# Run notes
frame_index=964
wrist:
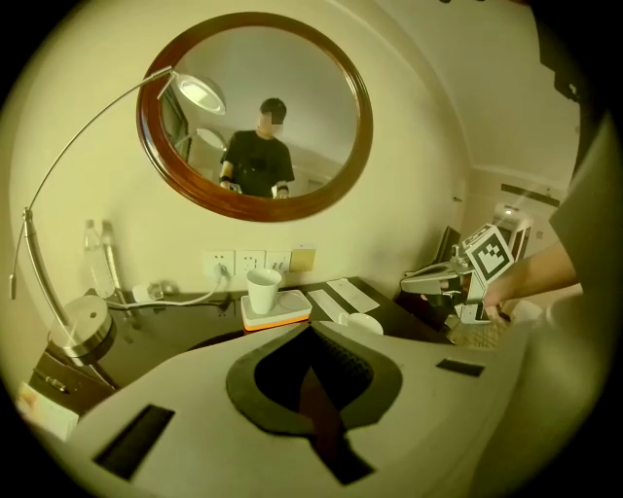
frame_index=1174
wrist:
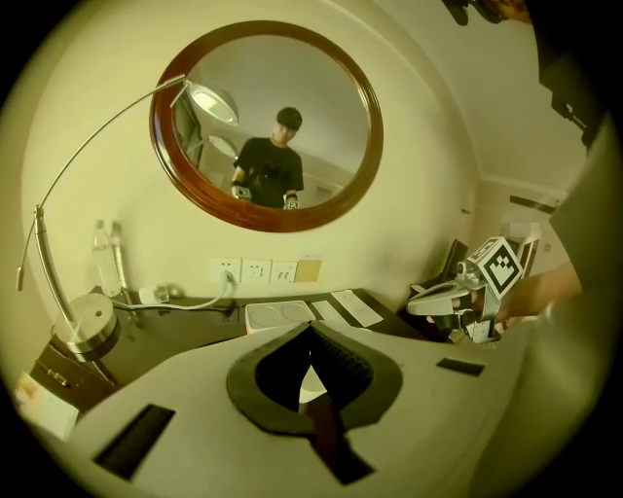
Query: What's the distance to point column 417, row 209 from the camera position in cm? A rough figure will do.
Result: 78
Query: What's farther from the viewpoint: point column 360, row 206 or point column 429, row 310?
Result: point column 360, row 206
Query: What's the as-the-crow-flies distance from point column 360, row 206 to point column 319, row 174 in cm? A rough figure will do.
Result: 23
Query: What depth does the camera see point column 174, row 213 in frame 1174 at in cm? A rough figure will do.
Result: 31
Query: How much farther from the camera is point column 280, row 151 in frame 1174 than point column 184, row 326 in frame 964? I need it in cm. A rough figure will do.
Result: 11
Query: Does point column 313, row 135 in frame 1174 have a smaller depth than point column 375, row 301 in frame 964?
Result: yep
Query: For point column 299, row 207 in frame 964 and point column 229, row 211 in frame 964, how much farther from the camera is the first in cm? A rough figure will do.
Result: 10
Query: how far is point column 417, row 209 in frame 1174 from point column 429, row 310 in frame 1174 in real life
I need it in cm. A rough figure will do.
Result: 86
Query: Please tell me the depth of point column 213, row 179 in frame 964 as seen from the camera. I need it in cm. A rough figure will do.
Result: 32
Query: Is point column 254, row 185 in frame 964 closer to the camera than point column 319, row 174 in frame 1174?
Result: yep
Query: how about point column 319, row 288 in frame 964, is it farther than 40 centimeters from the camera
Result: yep
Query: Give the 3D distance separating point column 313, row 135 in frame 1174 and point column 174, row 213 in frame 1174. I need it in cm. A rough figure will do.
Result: 47
